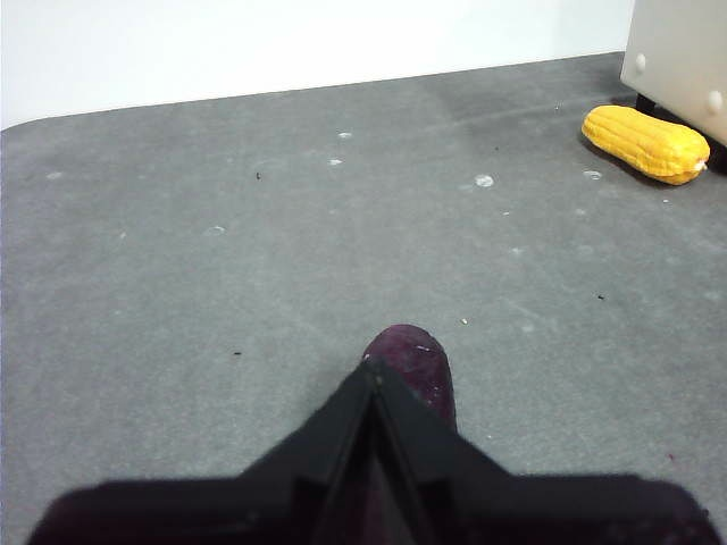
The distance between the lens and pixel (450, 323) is 30.5 centimetres.
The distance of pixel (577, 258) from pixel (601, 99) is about 33.1 centimetres.
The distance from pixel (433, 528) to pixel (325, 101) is 64.5 centimetres.
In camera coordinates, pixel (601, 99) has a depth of 59.1 centimetres.
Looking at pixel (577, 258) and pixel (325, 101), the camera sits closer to pixel (577, 258).
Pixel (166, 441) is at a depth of 25.0 centimetres.
